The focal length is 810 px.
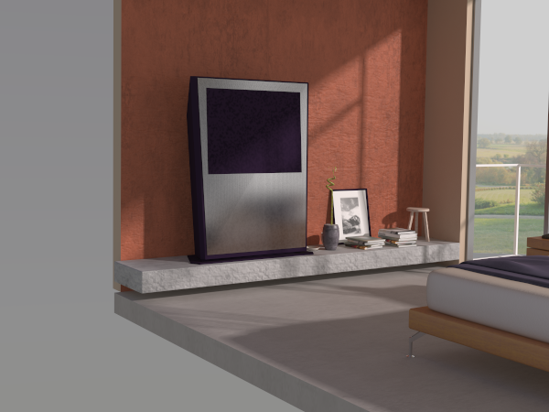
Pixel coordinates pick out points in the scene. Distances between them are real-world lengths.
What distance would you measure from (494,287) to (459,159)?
3940 mm

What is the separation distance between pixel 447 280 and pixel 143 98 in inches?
131

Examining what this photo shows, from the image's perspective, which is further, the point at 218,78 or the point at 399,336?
the point at 218,78

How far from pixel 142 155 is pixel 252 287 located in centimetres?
153

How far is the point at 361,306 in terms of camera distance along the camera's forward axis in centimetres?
659

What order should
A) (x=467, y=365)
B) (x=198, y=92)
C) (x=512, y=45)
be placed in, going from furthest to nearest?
(x=512, y=45), (x=198, y=92), (x=467, y=365)

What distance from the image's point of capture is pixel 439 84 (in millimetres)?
8563

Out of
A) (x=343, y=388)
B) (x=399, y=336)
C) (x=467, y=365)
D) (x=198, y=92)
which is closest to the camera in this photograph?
(x=343, y=388)

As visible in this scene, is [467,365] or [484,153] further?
[484,153]

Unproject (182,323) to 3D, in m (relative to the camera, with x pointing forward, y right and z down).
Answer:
(5.94, -0.67, 0.85)

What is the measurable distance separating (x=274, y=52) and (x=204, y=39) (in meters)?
0.75

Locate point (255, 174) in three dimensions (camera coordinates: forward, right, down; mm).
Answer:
(7153, -165, -279)

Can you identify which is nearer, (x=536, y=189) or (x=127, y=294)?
(x=127, y=294)

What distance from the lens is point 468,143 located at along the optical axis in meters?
8.35

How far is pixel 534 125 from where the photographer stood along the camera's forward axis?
80.6ft

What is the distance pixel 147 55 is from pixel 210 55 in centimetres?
61

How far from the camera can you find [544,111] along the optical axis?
24.5 meters

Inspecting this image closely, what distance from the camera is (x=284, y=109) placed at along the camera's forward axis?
23.9ft

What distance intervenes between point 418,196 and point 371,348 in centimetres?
377

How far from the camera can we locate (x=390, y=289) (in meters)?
7.28

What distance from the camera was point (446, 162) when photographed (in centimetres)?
853

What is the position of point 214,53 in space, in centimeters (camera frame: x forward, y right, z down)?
(732, -54, -138)

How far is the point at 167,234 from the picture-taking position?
724 cm
